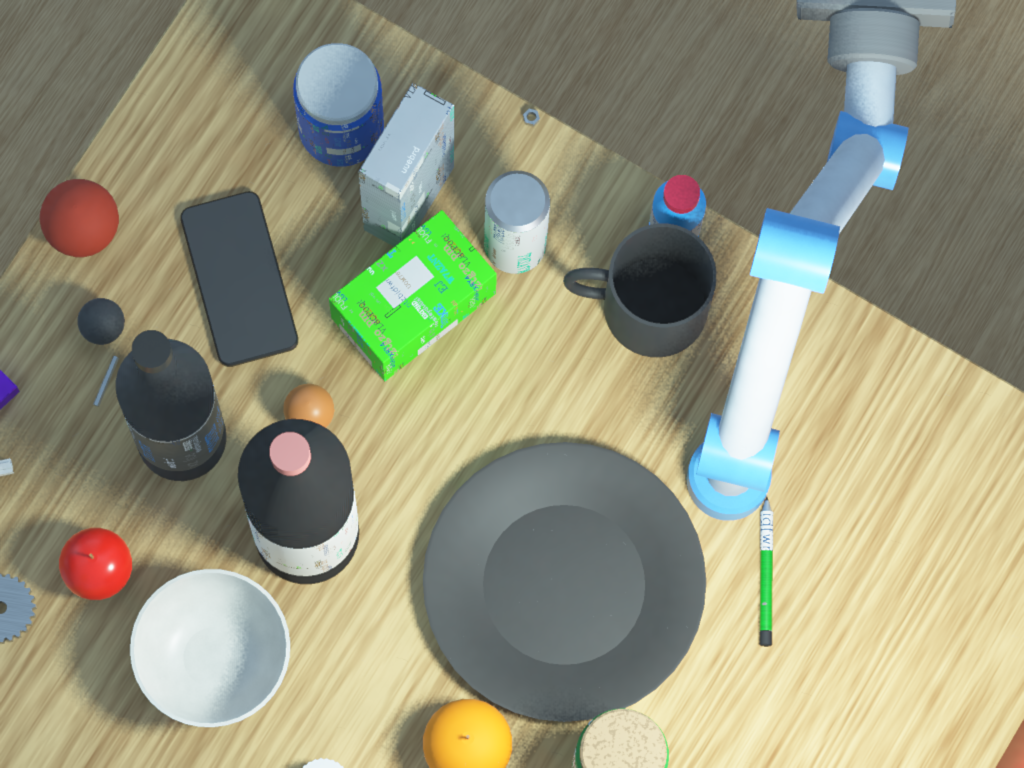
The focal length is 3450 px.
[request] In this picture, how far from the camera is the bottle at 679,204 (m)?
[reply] about 2.85 m
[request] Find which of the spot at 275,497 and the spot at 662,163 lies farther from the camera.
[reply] the spot at 662,163
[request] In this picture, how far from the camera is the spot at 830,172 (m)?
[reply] about 2.72 m
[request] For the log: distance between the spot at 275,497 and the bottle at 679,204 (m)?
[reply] about 0.45 m
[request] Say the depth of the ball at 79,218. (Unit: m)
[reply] about 2.89 m
